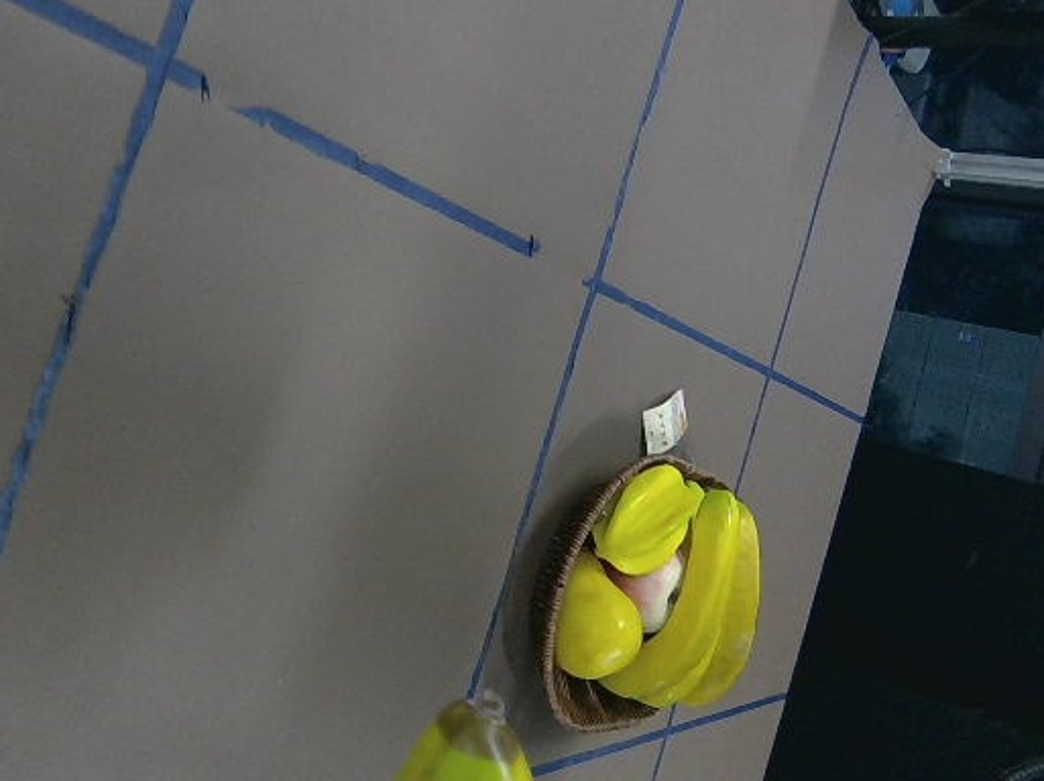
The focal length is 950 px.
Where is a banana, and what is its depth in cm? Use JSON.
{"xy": [674, 659], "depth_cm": 73.8}
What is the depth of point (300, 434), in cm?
50.8
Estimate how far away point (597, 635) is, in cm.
67.3
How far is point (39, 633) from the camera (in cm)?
41.0
